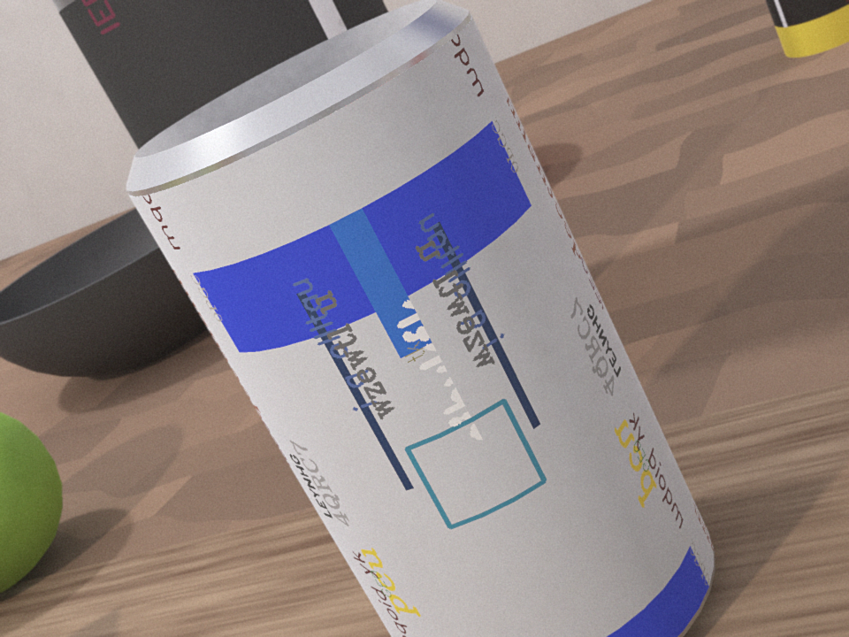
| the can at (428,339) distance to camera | 17.7 centimetres |
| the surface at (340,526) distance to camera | 20.2 centimetres |
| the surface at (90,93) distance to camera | 104.9 centimetres |
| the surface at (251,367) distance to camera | 18.9 centimetres |
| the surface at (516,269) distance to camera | 18.2 centimetres |
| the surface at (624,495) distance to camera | 19.7 centimetres |
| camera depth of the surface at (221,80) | 30.9 centimetres |
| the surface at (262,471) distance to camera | 37.5 centimetres |
